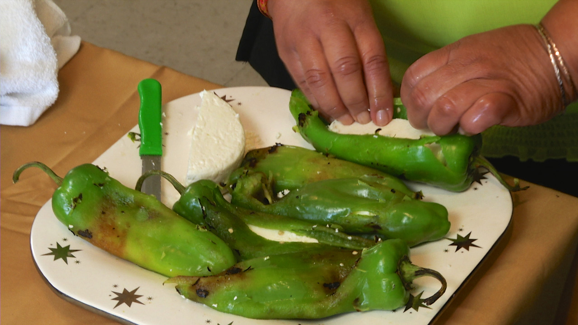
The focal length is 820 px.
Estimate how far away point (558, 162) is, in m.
0.69
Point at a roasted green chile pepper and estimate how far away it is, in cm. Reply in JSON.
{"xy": [311, 283], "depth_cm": 51.2}
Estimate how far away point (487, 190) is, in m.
0.58
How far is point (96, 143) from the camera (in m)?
0.68
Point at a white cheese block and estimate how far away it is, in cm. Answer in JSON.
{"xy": [385, 131], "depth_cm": 60.0}
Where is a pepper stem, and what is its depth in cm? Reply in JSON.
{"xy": [497, 176], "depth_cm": 57.6}
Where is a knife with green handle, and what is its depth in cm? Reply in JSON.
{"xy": [150, 133], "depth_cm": 63.1}
